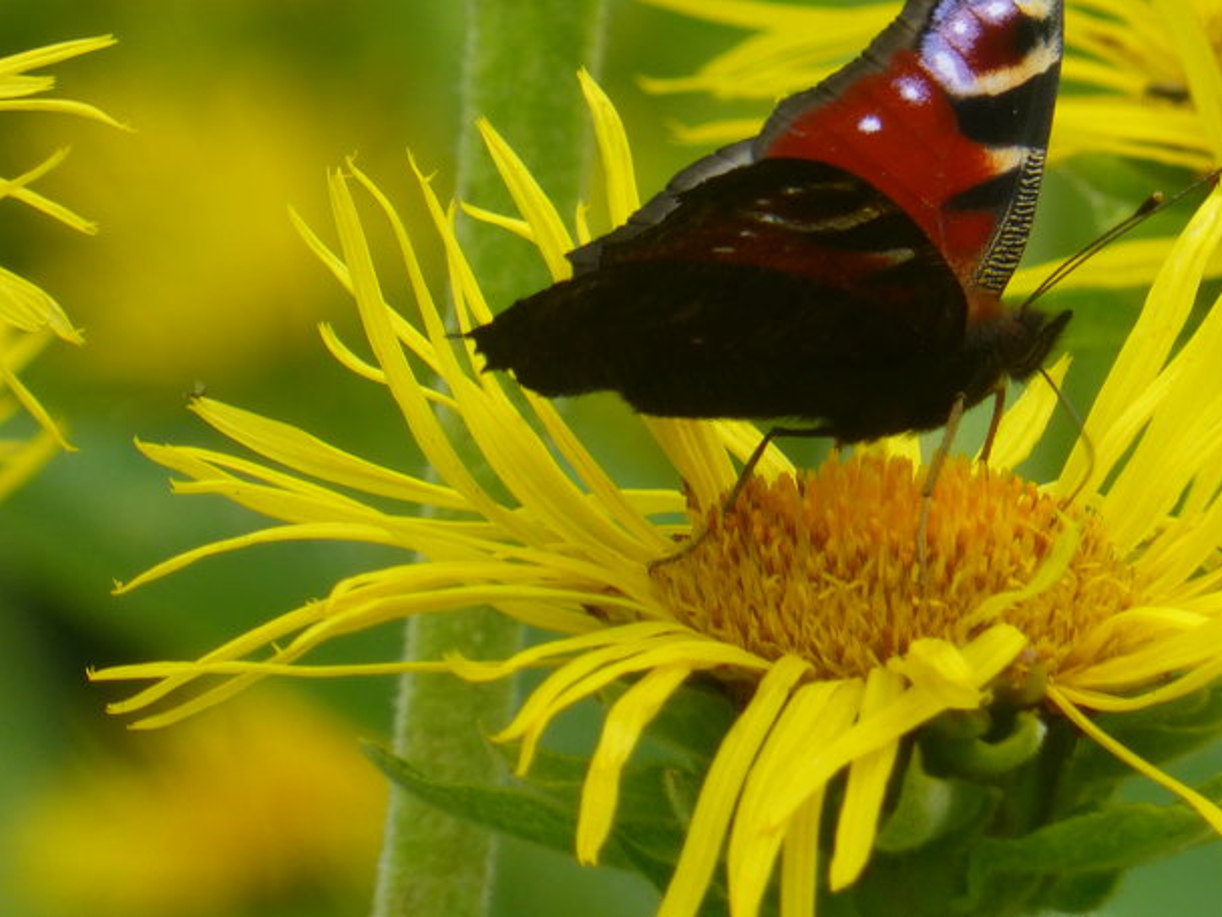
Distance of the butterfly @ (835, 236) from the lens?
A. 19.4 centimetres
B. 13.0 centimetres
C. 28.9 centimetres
C. 28.9 centimetres

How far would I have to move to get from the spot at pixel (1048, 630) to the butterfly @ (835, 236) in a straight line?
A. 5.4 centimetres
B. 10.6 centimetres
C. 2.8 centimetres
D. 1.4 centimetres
C. 2.8 centimetres

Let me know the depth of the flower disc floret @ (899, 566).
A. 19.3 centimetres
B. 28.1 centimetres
B. 28.1 centimetres

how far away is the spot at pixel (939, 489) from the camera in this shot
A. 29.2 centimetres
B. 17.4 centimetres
A. 29.2 centimetres

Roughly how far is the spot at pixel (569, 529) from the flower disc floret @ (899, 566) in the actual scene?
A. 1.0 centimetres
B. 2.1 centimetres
B. 2.1 centimetres

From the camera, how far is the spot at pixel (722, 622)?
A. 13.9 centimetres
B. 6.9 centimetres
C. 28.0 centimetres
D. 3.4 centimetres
C. 28.0 centimetres

